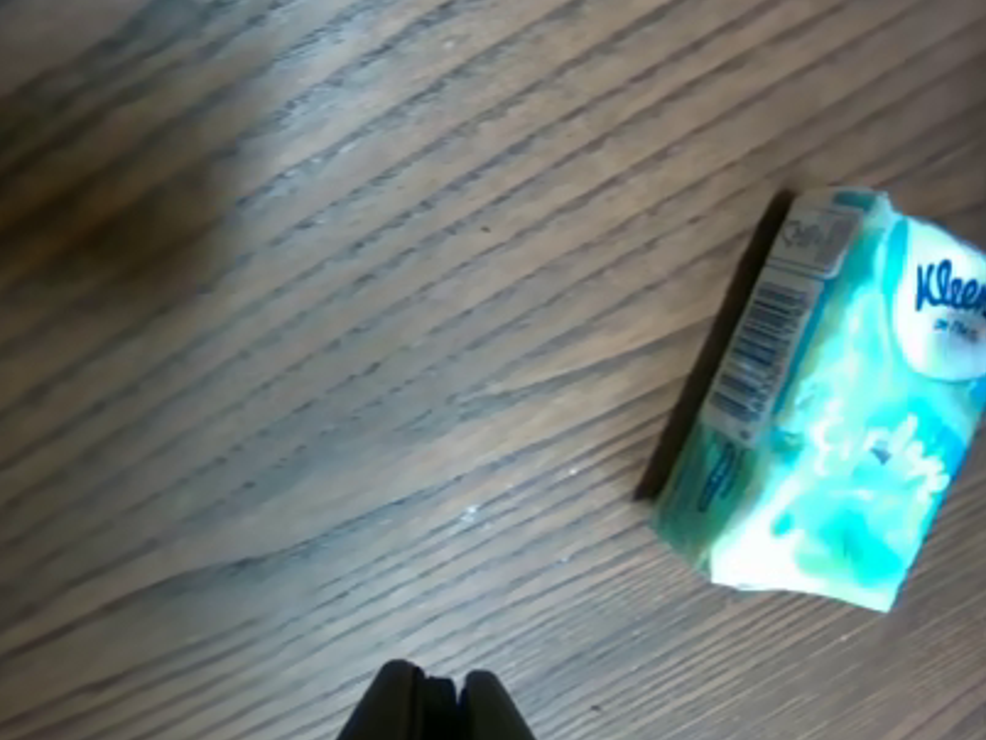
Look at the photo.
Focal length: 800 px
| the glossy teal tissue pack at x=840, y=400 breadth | 56 millimeters |
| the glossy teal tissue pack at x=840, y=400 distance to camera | 147 millimeters |
